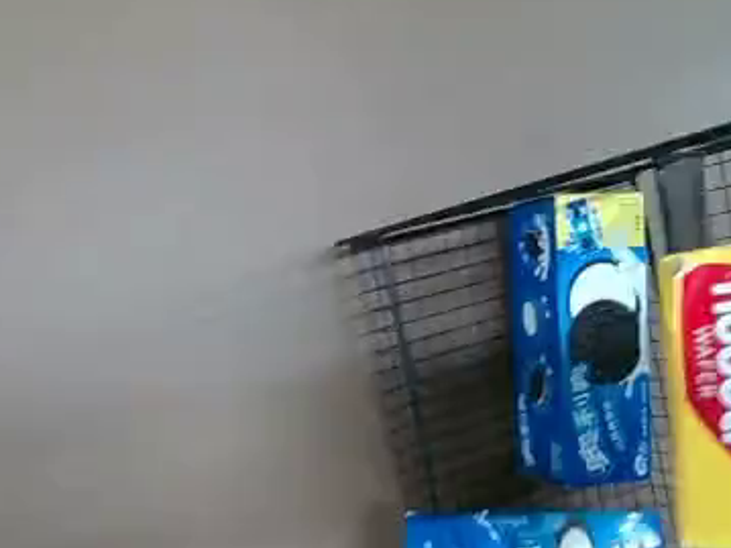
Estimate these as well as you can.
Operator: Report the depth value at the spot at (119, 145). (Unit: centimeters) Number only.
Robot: 45.1
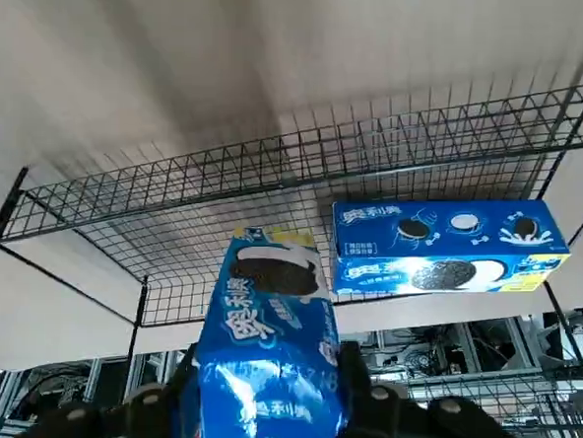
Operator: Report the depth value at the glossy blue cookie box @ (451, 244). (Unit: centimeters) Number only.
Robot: 28.1
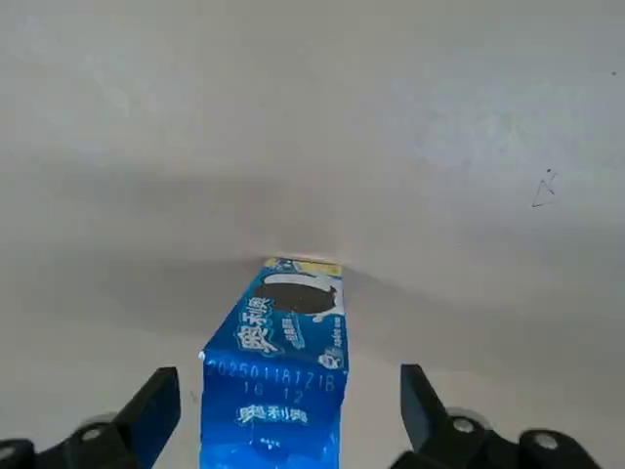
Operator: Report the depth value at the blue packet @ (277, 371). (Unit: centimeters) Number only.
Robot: 15.3
